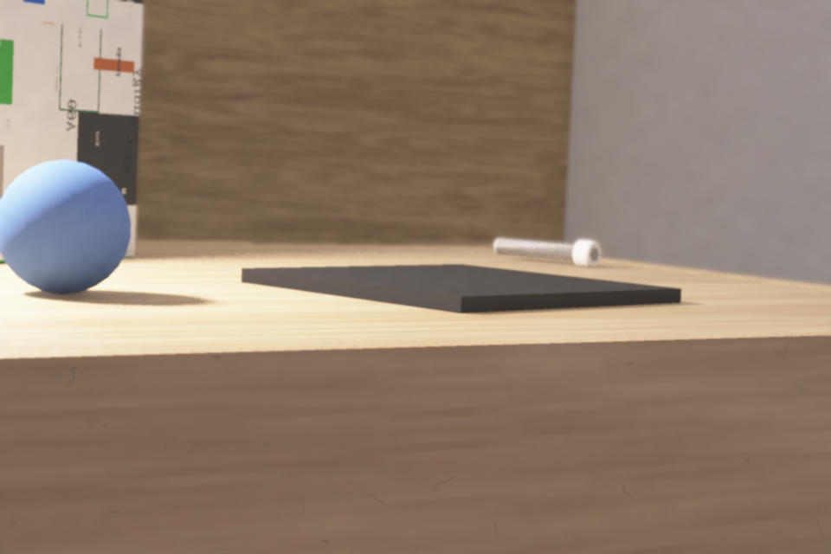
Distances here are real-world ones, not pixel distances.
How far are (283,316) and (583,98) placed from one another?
4.193 m

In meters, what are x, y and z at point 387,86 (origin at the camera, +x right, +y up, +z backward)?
(-0.070, 0.472, -4.197)

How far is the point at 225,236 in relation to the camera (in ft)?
13.015

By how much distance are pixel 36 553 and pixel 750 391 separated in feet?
0.538

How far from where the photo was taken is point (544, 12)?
14.657ft

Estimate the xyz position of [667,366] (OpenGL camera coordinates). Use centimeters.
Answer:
(5.4, -1.9, -35.9)

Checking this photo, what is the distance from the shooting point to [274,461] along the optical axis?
12.23 inches

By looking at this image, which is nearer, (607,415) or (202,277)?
(607,415)

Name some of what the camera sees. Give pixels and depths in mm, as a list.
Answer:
- ball (63, 227): 384 mm
- tile (460, 287): 422 mm

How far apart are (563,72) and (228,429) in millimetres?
4281

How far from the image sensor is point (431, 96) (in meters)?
4.278

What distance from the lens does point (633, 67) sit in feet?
14.279

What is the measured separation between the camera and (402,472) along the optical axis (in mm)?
326

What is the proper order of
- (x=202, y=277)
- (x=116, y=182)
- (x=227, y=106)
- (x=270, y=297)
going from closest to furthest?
(x=270, y=297) → (x=202, y=277) → (x=116, y=182) → (x=227, y=106)

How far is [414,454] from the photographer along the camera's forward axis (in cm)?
32.7

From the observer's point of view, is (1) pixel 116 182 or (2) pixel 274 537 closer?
(2) pixel 274 537

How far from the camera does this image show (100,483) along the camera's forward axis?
293mm

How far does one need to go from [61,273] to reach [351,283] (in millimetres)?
74
